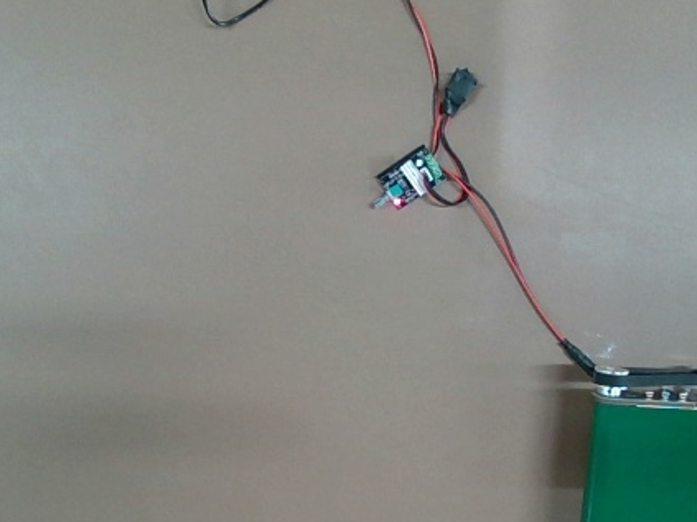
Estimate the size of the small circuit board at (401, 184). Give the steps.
Real size ~ 6.4 cm
Edge pixels: (373, 203), (436, 161)
Apparent size = sqrt((436 - 373)**2 + (203 - 161)**2) = 76 px
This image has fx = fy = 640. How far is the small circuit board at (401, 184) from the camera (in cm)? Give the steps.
Distance = focal length * real size / apparent size = 640 * 6.4 / 76 = 53.9 cm
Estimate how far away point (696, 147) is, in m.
0.561
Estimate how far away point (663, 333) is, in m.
0.582
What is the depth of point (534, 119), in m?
0.553
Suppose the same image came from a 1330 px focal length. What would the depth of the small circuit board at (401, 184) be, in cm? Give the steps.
Distance = focal length * real size / apparent size = 1330 * 6.4 / 76 = 112.0 cm
